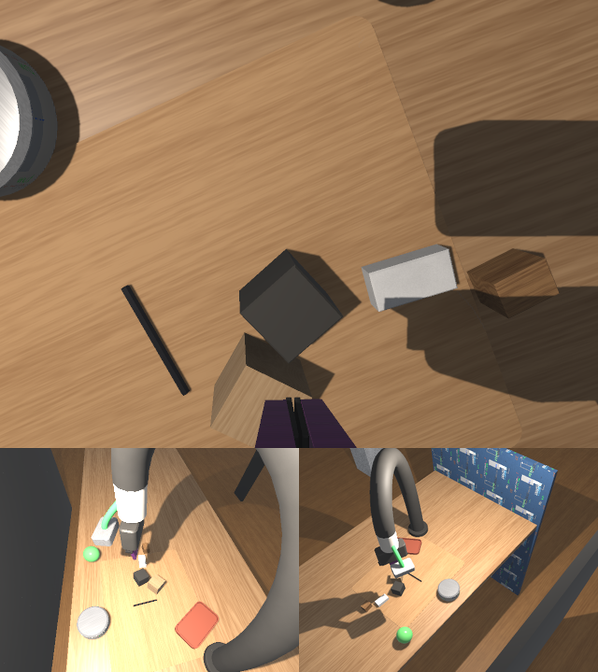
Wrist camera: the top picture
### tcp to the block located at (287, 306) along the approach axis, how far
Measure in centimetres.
10.4 centimetres

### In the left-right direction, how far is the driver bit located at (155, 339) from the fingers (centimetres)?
left by 6.8 centimetres

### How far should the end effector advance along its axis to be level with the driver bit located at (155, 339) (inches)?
5.4 inches

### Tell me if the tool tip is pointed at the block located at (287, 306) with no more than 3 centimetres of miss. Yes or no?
yes

